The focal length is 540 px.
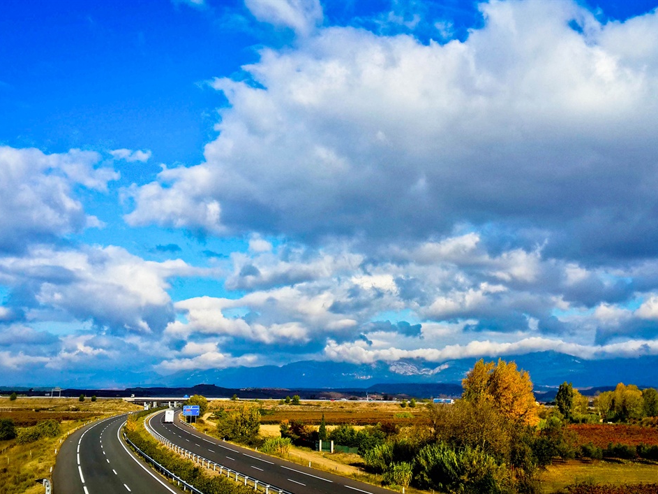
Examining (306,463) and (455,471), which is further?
(306,463)

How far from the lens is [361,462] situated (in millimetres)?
63401

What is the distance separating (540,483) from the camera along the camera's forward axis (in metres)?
43.3

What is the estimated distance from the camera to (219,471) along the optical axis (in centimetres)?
4708

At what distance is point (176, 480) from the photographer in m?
44.3

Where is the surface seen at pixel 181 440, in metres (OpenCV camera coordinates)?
(-20.82, 27.59, 78.17)

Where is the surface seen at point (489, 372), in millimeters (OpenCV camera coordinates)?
(23376, 18372, 77678)

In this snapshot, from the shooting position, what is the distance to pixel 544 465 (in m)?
55.6

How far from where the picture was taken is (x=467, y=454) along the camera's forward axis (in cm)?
4387

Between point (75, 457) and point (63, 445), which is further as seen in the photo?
point (63, 445)

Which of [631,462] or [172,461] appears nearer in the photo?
[172,461]

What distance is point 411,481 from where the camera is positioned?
157ft

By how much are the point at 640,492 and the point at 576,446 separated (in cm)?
3491

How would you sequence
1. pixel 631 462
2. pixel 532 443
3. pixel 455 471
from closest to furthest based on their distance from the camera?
pixel 455 471
pixel 532 443
pixel 631 462

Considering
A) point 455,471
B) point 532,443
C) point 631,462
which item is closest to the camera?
point 455,471

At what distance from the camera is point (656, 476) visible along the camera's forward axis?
55273mm

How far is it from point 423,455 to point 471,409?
647 centimetres

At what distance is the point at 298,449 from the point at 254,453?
31.9 ft

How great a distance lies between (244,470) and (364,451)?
2052 centimetres

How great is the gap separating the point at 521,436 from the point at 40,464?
4712 centimetres

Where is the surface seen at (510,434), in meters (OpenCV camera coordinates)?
(17.10, 17.73, 50.15)

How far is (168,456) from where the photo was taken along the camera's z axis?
2100 inches

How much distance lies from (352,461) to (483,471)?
24698 mm
